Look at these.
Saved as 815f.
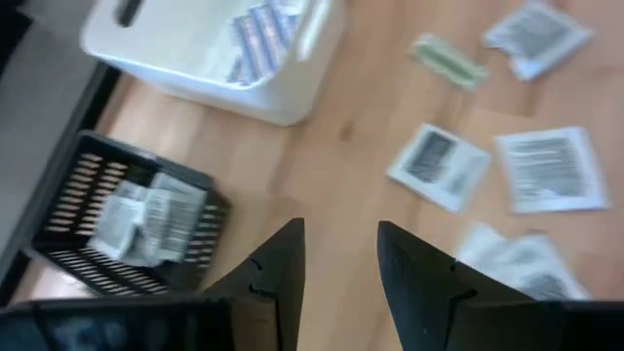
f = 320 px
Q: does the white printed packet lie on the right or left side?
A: right
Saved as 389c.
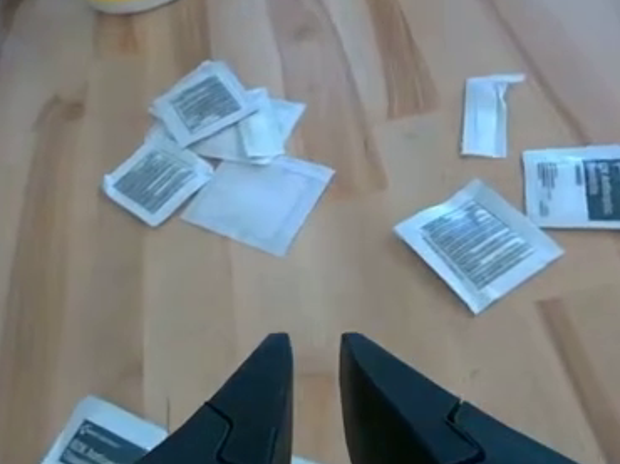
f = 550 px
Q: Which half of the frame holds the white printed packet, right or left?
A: right
